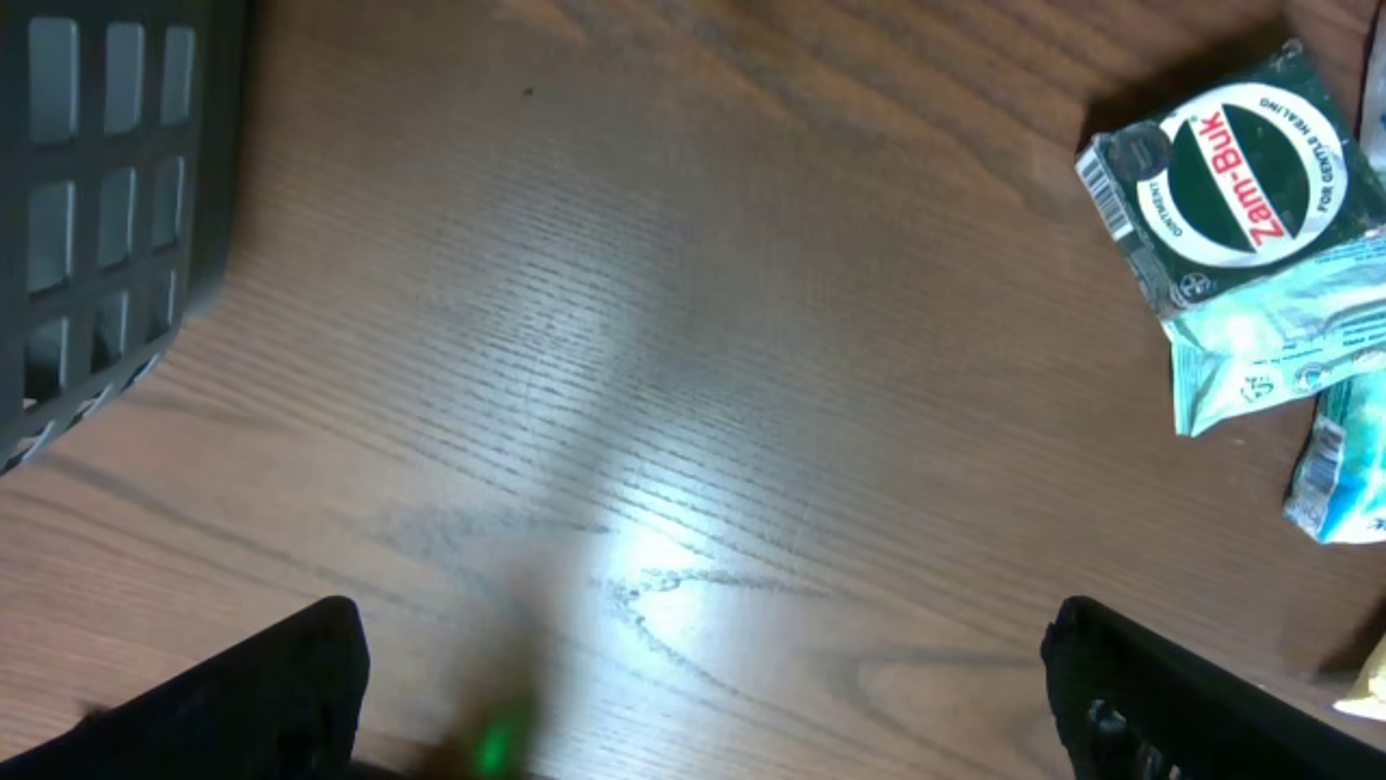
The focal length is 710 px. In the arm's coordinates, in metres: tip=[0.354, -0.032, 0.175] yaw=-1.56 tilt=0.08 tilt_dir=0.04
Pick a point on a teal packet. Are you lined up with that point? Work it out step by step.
Teal packet: at (1335, 505)
Where the gripper would land: (697, 304)
Error right in the image ≈ 0.242 m
Error up in the image ≈ -0.069 m
Image right, in the arm's axes = (cos(yaw), sin(yaw)) = (cos(-1.56), sin(-1.56)) = (0.011, -1.000)
Image up, in the arm's axes = (-sin(yaw), cos(yaw)) = (1.000, 0.011)
Move = error right * image right + error up * image up = 0.242 * (0.011, -1.000) + (-0.069) * (1.000, 0.011) = (-0.066, -0.243) m
Goal = tip + move = (0.354, -0.032) + (-0.066, -0.243) = (0.288, -0.275) m
Length of the move = sqrt((-0.066)^2 + (-0.243)^2) = 0.252 m
Lined up (within 0.02 m)? 0.252 >= 0.02, so no
